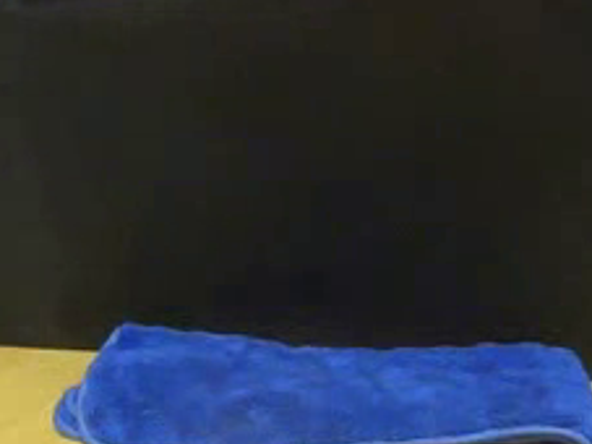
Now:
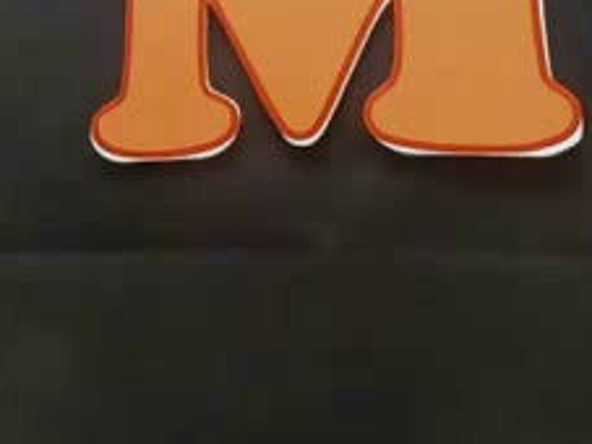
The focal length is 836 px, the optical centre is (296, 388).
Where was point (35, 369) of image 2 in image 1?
[115, 123]
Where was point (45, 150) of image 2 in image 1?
out of view
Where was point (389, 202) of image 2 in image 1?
out of view
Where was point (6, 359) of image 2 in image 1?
[82, 114]
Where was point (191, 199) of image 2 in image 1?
out of view
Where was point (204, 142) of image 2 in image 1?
out of view
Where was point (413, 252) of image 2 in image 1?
out of view
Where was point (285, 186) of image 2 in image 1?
out of view
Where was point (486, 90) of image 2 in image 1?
out of view
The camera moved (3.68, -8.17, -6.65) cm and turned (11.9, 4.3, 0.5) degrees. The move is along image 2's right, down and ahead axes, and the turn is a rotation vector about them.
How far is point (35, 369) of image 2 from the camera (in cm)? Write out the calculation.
Same point in image 1: (115, 123)
Lens distortion: too large to triangulate
Estimated depth ≈ 68.4 cm
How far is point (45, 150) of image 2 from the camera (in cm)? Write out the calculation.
Same point in image 1: out of view, so can't triangulate
Estimated depth ≈ 64.2 cm
